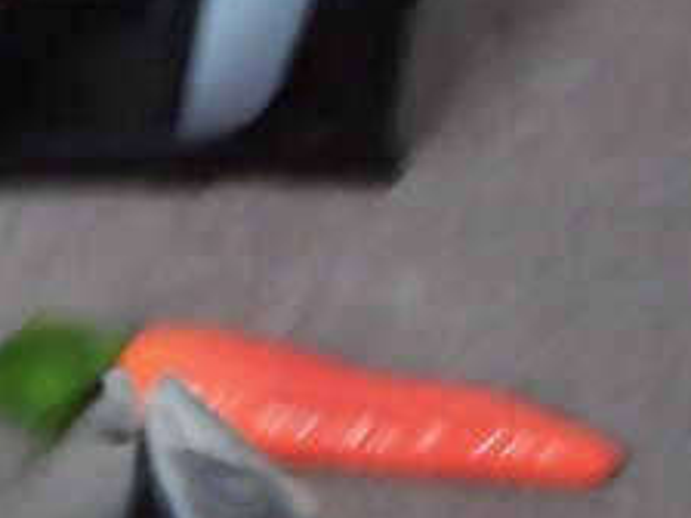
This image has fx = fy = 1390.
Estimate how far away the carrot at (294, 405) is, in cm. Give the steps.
Actual size ≈ 13.9 cm
Edge pixels: (119, 366), (612, 477)
Size in the image = √((612 - 119)² + (477 - 366)²) = 505 px
Distance from the camera = focal length × actual size / size in the image = 1390 × 13.9 / 505 = 38.3 cm
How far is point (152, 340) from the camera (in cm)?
41.2
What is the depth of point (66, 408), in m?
0.417
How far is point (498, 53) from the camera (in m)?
0.508
